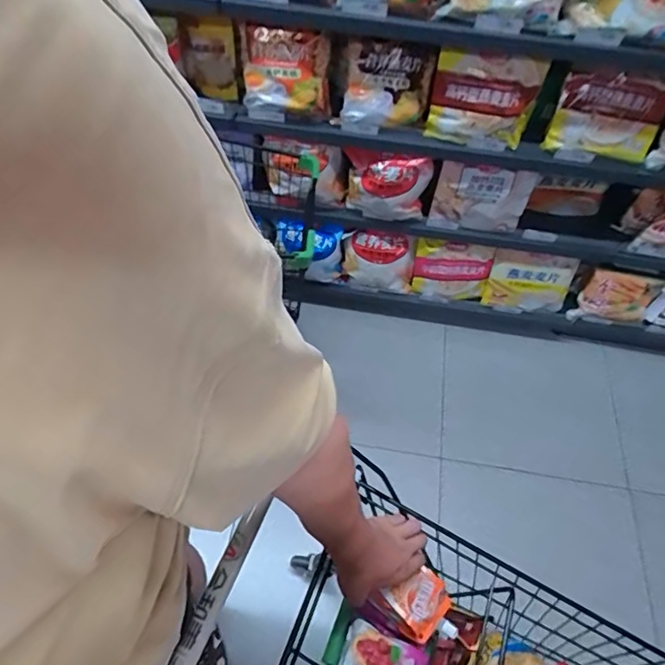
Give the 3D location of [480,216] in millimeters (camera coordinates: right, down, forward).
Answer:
(475, -372, 1619)

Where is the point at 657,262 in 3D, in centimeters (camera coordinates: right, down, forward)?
(107.1, -23.2, 166.4)

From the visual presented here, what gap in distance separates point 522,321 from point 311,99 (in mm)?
1120

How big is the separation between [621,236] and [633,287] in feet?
0.586

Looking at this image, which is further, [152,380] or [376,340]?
[376,340]

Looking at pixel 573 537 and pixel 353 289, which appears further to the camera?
pixel 353 289

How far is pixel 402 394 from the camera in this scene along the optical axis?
2057mm

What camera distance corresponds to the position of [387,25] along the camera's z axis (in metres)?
1.213

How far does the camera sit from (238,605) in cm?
136.6

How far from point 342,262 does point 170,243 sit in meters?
1.681

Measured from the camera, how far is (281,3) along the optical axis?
1.201 m

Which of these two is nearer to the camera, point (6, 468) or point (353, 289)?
point (6, 468)

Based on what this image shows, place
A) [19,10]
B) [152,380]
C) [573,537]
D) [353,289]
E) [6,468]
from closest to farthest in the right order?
[19,10]
[6,468]
[152,380]
[573,537]
[353,289]

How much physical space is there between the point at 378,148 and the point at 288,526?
44.65 inches

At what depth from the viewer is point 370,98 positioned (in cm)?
138.4

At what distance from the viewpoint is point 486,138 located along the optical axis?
1.417 metres

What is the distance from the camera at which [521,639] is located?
95.0 cm

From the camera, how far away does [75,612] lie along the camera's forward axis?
1.085 feet

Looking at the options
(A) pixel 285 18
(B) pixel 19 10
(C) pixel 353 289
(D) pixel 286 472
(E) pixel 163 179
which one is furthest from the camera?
(C) pixel 353 289

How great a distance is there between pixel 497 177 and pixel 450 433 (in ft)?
3.111

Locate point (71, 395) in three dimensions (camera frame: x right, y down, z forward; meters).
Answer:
(-0.114, 0.028, 0.221)

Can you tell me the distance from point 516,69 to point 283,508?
4.369ft

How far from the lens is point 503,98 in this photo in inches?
51.53
